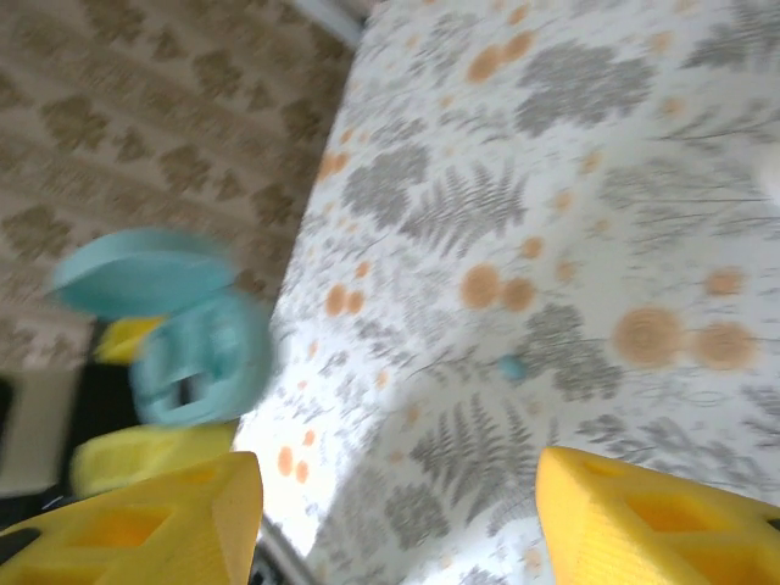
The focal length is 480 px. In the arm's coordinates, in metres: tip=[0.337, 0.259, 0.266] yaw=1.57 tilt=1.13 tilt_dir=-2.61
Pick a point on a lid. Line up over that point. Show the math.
Lid: pixel (150, 271)
Where the gripper would land: (748, 498)
Gap right in the picture ≈ -0.062 m
Gap up in the picture ≈ 0.058 m
Picture right, in the arm's axes = (cos(yaw), sin(yaw)) = (cos(1.57), sin(1.57)) = (0.001, 1.000)
Picture up, in the arm's axes = (-sin(yaw), cos(yaw)) = (-1.000, 0.001)
Move = gap right · picture right + gap up · picture up = -0.062 · (0.001, 1.000) + 0.058 · (-1.000, 0.001) = (-0.058, -0.062) m
Target = tip + move = (0.337, 0.259) + (-0.058, -0.062) = (0.279, 0.197) m
Distance to move = √((-0.058)² + (-0.062)²) = 0.085 m
Lined up before the move (within 0.02 m)? 0.085 ≥ 0.02, so no
